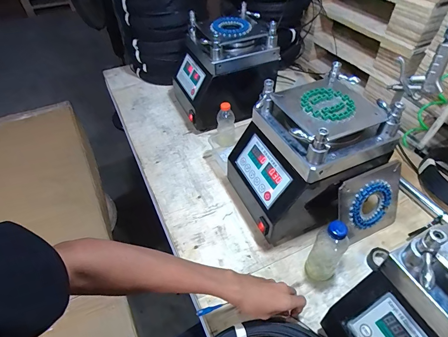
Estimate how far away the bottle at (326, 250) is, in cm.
57.8
